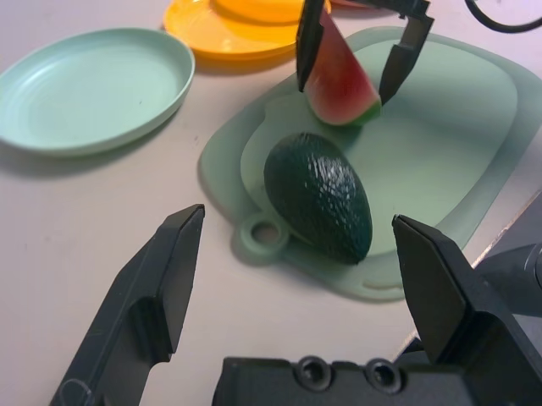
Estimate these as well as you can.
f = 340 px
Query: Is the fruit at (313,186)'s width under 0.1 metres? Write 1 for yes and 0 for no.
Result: 1
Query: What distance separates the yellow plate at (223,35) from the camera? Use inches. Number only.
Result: 15.4
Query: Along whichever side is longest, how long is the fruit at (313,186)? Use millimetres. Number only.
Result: 86
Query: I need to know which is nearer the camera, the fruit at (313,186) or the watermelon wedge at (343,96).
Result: fruit
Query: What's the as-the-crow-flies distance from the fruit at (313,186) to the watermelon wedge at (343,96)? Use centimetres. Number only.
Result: 9.5
